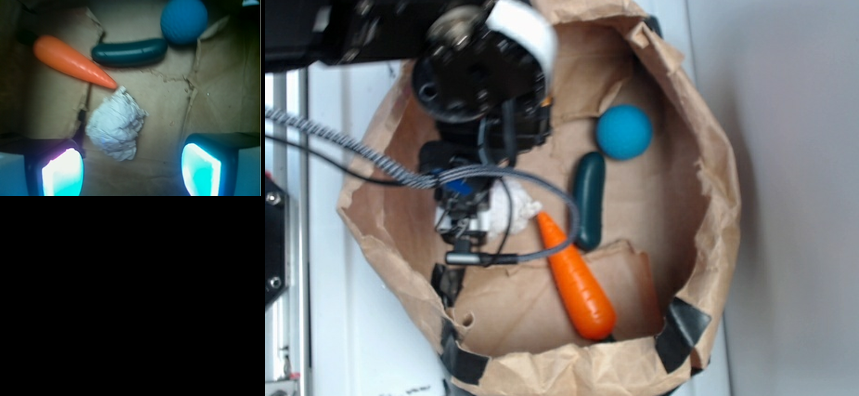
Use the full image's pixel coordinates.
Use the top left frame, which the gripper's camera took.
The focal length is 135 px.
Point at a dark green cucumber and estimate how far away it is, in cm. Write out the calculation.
Location: (129, 51)
Edges: (91, 56), (166, 50)
Size in the image = √((166 - 91)² + (56 - 50)²) = 75 px
Physical size ≈ 7.1 cm
Depth = focal length · physical size / size in the image = 135 · 7.1 / 75 = 12.8 cm
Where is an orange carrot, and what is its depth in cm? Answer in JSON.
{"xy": [72, 61], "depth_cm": 12.6}
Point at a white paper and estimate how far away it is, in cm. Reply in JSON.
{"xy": [116, 125], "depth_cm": 9.7}
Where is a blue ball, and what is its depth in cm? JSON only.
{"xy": [183, 20], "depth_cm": 10.5}
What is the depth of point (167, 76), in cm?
13.6
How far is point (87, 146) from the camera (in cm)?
14.5
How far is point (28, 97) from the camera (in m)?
0.156
